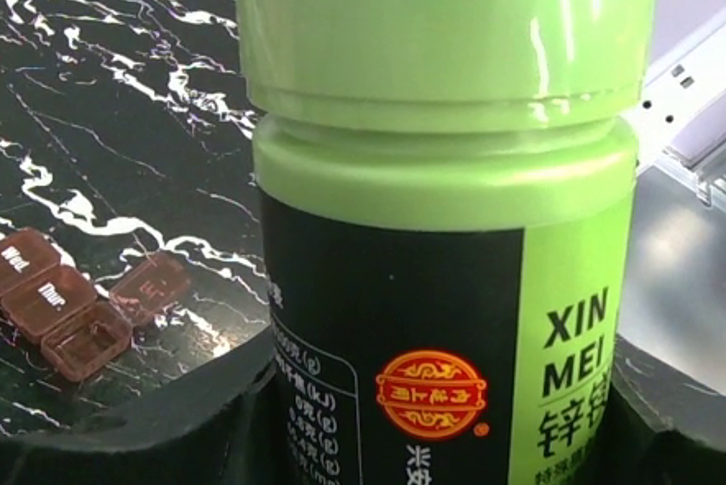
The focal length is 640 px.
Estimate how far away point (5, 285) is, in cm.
33.0
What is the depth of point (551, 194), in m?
0.069
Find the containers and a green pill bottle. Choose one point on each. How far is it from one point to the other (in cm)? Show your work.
Containers: pixel (63, 301), depth: about 34.0 cm
Green pill bottle: pixel (444, 235), depth: about 6.8 cm
Difference across the image: about 21.1 cm
Depth difference = 34.0 - 6.8 = 27.2 cm
Straight-line distance = sqrt(difference across the image^2 + depth difference^2) = sqrt(21.1^2 + 27.2^2) = 34.4 cm
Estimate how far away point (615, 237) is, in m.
0.080
